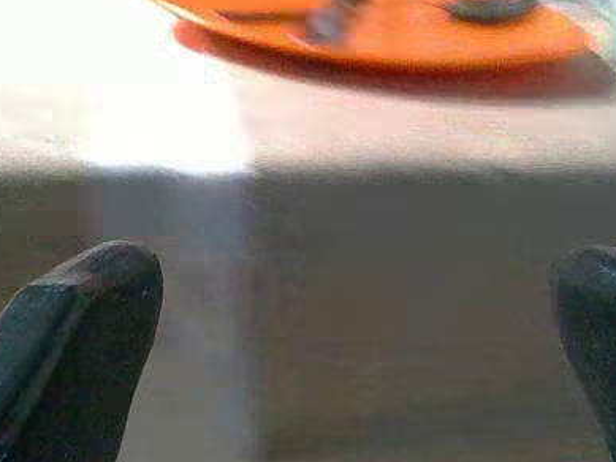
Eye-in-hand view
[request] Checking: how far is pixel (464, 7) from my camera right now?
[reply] approximately 13.9 inches
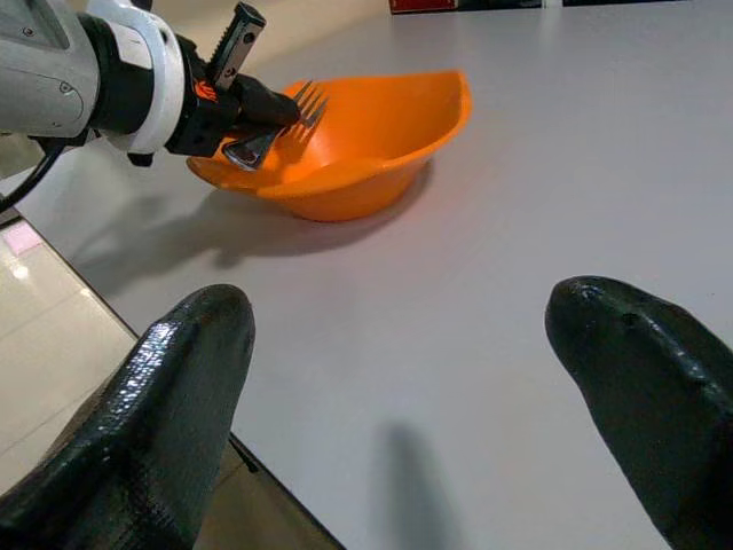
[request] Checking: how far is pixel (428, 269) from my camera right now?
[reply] approximately 10.0 inches
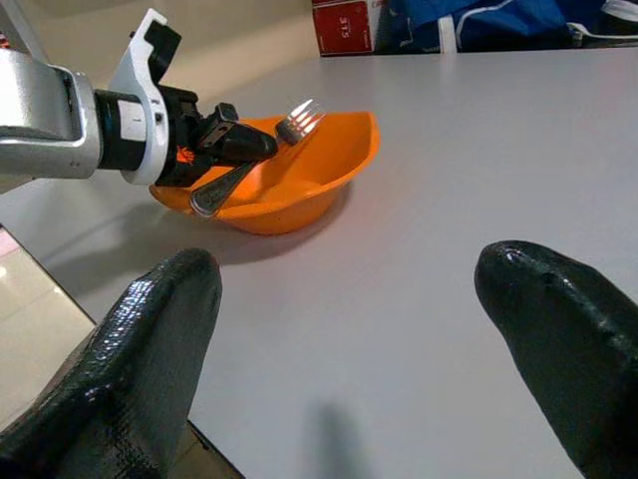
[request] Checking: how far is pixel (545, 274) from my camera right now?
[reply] approximately 3.0 inches
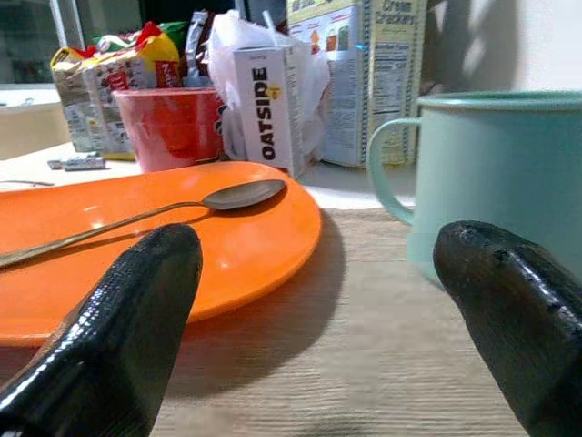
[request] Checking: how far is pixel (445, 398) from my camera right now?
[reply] approximately 4.2 inches
